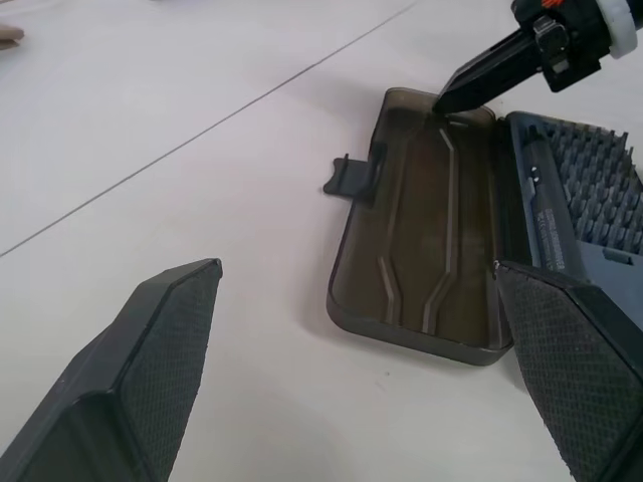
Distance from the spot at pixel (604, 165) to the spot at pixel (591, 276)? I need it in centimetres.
9.9
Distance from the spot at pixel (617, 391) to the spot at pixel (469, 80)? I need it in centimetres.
25.2
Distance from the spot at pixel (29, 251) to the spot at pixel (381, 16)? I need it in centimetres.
43.3
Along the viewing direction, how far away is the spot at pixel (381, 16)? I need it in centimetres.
45.8
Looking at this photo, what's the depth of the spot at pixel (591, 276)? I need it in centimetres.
19.6
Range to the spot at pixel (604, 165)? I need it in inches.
9.9
